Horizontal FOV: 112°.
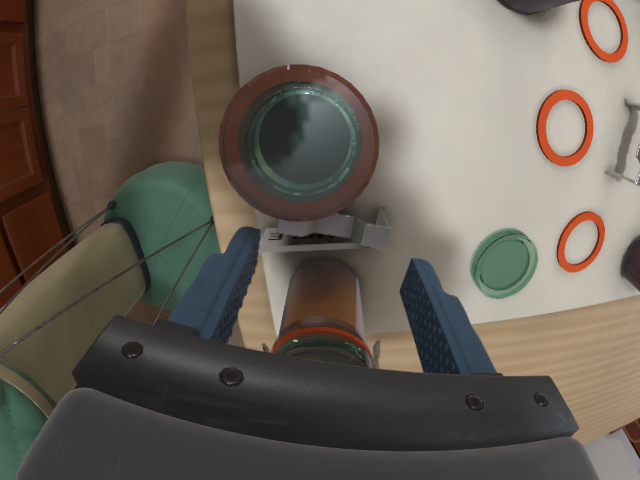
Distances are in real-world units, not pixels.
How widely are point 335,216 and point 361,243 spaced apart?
0.02 meters

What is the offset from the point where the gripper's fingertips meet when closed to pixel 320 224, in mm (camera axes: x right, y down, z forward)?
(-6, -19, 43)

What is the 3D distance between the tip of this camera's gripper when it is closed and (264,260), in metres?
0.10

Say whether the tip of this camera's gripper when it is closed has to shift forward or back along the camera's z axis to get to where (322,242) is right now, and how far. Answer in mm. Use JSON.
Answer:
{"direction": "forward", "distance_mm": 51}

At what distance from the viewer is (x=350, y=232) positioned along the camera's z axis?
0.644 feet

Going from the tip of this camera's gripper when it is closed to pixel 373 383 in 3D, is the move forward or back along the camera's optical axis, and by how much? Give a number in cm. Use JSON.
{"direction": "back", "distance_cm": 9.1}

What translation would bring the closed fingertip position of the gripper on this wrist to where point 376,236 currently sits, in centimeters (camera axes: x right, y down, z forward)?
(2.6, -1.2, 3.5)

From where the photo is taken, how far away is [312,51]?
179mm

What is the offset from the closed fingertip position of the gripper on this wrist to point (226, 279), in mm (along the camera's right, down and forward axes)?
(-37, 3, -47)

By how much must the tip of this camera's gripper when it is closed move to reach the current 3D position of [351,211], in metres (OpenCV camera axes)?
(0.015, -0.030, 0.071)

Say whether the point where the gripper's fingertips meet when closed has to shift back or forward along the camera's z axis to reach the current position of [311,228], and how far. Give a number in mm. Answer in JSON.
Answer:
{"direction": "forward", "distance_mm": 42}

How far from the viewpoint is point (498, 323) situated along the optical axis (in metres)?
0.27

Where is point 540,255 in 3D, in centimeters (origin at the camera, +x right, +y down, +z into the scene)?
(18.6, 1.3, 23.2)

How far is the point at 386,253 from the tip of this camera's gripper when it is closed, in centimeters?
9.4

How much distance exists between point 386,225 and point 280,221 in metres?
0.06

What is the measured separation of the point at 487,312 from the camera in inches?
10.15

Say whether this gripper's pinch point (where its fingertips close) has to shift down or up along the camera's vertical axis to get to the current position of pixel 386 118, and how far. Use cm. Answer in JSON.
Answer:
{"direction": "up", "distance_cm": 8.7}

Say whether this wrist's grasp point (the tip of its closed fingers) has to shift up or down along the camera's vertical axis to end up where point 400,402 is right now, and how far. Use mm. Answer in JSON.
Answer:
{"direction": "down", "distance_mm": 21}

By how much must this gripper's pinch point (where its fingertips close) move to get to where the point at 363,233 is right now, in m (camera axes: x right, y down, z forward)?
(0.019, -0.014, 0.035)
